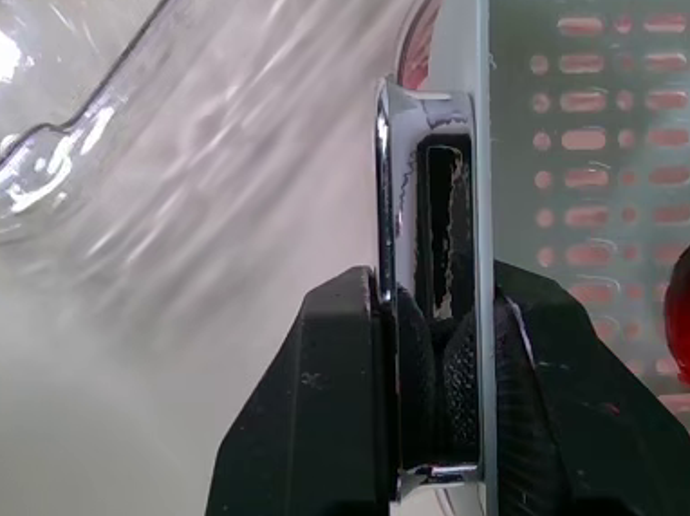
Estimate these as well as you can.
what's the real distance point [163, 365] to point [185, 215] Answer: approx. 2 inches
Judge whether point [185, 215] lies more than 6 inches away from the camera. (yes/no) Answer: yes
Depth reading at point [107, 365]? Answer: approx. 9 inches
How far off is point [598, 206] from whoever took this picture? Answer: approx. 6 inches
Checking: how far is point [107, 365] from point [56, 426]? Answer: approx. 1 inch
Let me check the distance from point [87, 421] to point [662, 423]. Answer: approx. 8 inches
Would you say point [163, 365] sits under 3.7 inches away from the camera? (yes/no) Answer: no
